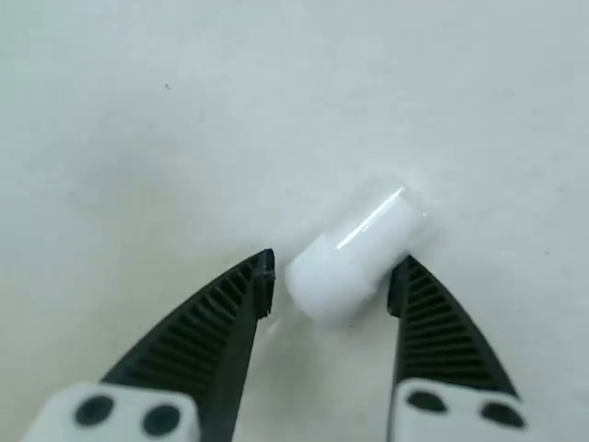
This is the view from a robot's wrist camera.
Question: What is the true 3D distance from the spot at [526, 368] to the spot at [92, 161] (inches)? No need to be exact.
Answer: approximately 6 inches

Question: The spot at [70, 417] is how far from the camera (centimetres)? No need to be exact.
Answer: approximately 7 centimetres

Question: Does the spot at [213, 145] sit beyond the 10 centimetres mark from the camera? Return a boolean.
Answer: true

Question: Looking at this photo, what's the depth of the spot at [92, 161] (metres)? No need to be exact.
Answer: approximately 0.14 metres

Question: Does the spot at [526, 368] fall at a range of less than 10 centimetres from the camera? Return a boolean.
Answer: false

